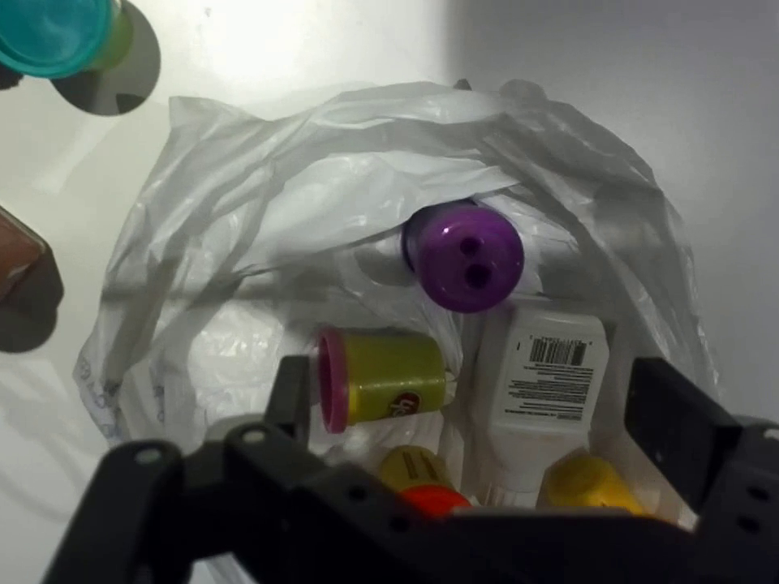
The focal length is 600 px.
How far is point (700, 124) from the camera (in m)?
0.297
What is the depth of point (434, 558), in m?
0.076
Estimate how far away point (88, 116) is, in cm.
27.6
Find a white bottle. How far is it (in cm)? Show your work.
Position in the image: (541, 362)
Edges: (474, 398), (590, 419)
Size in pixels = √((590 - 474)² + (419 - 398)²) = 118 px
True size ≈ 5.7 cm
Distance = focal length × true size / size in pixels = 600 × 5.7 / 118 = 29.0 cm
